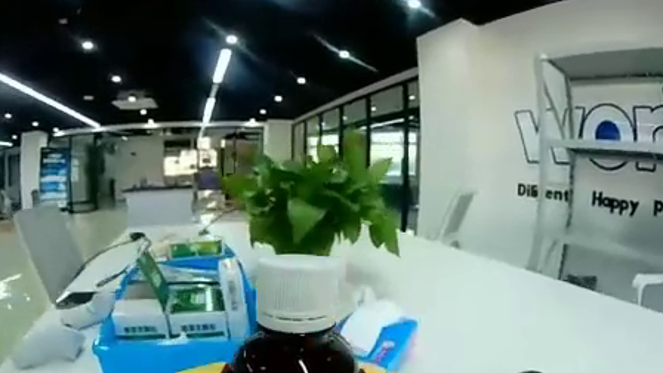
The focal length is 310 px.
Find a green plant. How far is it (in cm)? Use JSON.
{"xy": [304, 205], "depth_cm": 56.5}
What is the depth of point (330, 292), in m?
0.105
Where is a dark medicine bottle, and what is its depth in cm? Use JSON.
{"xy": [295, 370], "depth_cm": 9.1}
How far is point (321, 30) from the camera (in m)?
3.373
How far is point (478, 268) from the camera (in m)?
0.791
